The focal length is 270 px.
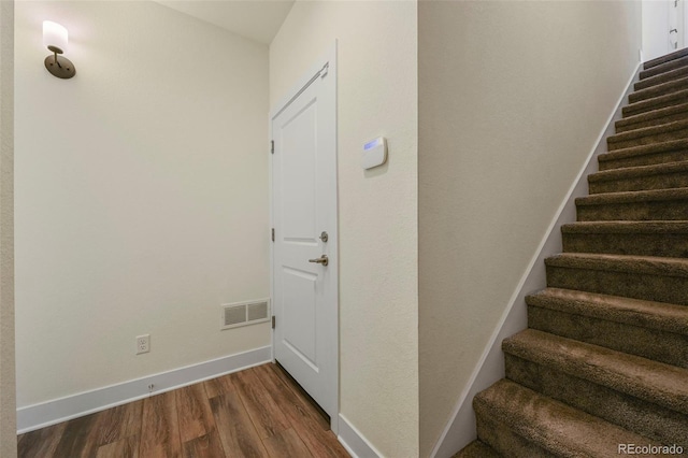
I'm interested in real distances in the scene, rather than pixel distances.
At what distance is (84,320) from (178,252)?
63 cm

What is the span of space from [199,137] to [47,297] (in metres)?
1.32

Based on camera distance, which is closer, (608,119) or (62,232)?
(62,232)

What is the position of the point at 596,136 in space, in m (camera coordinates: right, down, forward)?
(1.89, -0.70, 2.05)

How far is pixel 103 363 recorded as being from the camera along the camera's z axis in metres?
1.70

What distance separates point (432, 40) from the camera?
1.02 metres

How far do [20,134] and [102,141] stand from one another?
34cm

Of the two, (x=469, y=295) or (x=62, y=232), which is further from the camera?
(x=62, y=232)

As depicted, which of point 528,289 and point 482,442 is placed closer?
point 482,442

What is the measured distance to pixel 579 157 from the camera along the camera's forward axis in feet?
6.09

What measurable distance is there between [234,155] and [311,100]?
84 cm

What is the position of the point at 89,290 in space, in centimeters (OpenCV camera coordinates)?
(-156, 38, 167)

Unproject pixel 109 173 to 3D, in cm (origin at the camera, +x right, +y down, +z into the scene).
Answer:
(-150, -35, 174)

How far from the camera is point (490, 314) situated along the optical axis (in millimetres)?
1251

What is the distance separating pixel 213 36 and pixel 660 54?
5817 mm

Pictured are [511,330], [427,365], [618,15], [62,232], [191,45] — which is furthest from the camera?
[618,15]

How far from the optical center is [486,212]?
4.02 feet

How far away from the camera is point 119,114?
1.77m

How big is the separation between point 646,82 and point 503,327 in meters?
3.10

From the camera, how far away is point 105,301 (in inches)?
67.5

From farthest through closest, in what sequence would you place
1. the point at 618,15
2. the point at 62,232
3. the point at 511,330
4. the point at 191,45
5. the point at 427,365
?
the point at 618,15
the point at 191,45
the point at 62,232
the point at 511,330
the point at 427,365

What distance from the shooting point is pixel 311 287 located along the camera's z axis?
173 centimetres

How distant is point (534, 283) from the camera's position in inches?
57.9
